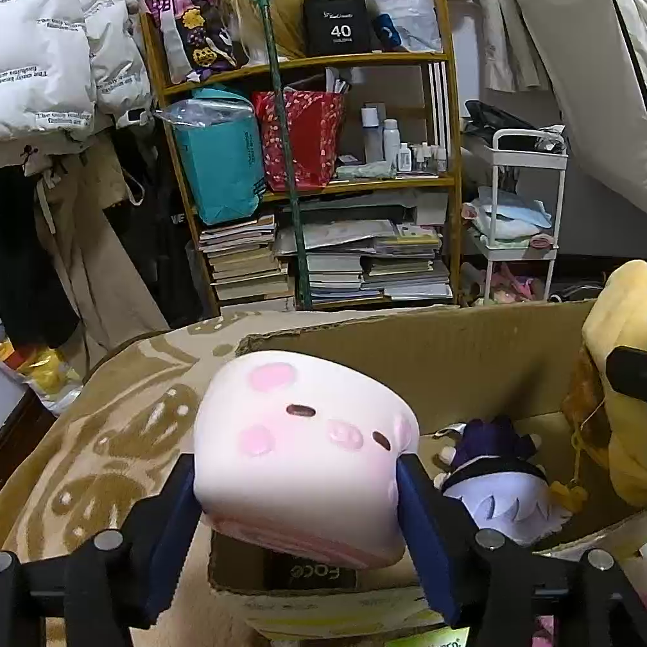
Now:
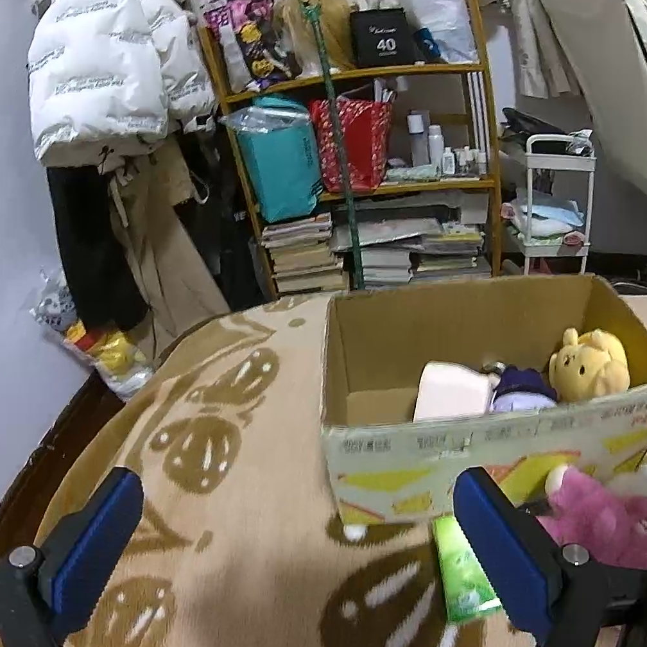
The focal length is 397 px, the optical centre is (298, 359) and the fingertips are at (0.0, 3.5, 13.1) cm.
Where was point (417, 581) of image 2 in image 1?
out of view
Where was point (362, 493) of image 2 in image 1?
[287, 627]
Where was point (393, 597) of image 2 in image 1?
out of view
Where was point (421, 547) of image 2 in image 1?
out of view
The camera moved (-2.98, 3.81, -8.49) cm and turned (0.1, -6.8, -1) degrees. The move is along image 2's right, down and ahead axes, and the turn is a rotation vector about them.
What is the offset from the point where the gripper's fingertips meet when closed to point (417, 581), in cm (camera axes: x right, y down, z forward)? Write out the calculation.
In image 1: out of view, so can't triangulate
Depth by eye ≈ 22.8 cm
Right of the camera ≈ 8.0 cm
Down from the camera ≈ 14.9 cm
From the fingertips = (right, down, depth) - fingertips = (8.0, 14.9, 22.8) - (0.0, 3.5, 13.1) = (8.0, 11.4, 9.7) cm
If I closed now, would that point be between the fingertips? no
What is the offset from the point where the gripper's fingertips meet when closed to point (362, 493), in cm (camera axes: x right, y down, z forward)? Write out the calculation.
In image 1: (287, 627)
Lens distortion: too large to triangulate
Depth by eye ≈ 23.7 cm
Right of the camera ≈ 4.0 cm
Down from the camera ≈ 8.5 cm
From the fingertips = (right, down, depth) - fingertips = (4.0, 8.5, 23.7) - (0.0, 3.5, 13.1) = (4.0, 5.0, 10.6) cm
If I closed now, would that point be between the fingertips? no
